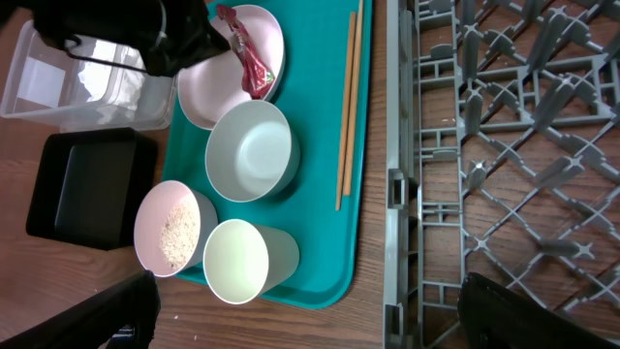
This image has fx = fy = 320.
Compared with the fingertips, the cup at (x=250, y=261) sits off to the side by 5.7cm to the left.
Along the gripper's pointing direction, the rice lies ahead of the fingertips by 29.0cm.
The separation between the fingertips and the small white bowl at (x=253, y=145) measures 33.0cm.
The approach depth from the fingertips to the cup at (x=250, y=261) is about 17.3cm.
Relative to the end effector, the rice falls on the left.
